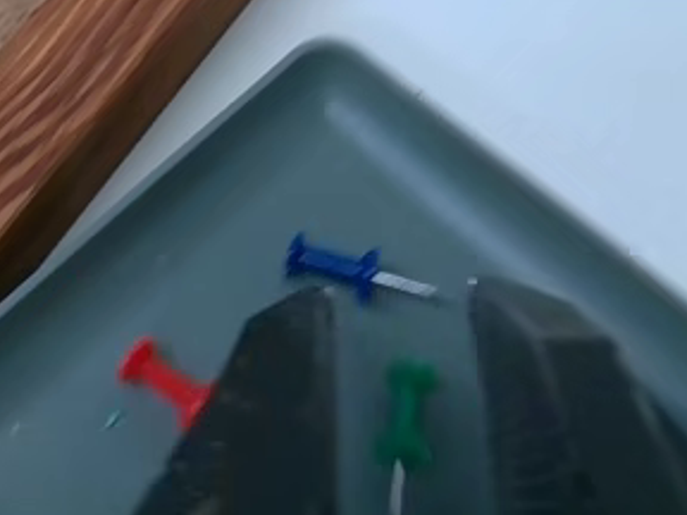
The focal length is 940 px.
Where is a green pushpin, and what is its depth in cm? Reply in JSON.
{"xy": [401, 413], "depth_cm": 12.4}
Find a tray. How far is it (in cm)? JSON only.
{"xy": [635, 292], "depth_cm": 13.1}
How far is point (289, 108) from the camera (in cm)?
14.2
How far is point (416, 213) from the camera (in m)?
0.14
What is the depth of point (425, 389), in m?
0.13
